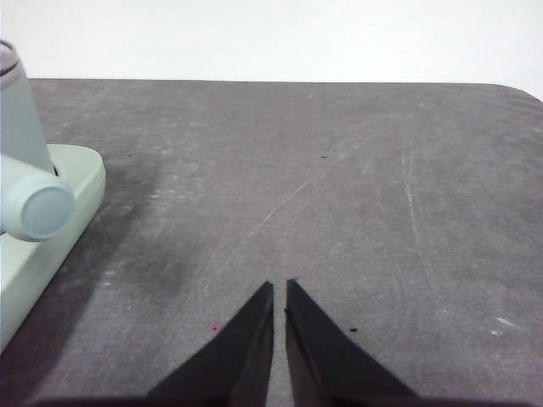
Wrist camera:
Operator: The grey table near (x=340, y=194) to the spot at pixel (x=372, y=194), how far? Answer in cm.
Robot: 3.2 centimetres.
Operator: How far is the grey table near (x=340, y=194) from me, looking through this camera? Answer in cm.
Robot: 38.0 centimetres.
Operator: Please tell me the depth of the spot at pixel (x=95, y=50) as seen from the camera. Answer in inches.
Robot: 25.7 inches.
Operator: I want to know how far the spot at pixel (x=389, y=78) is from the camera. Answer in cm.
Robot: 67.6 centimetres.
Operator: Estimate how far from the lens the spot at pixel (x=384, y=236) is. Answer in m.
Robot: 0.326 metres.
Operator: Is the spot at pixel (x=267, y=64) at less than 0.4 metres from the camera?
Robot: No.
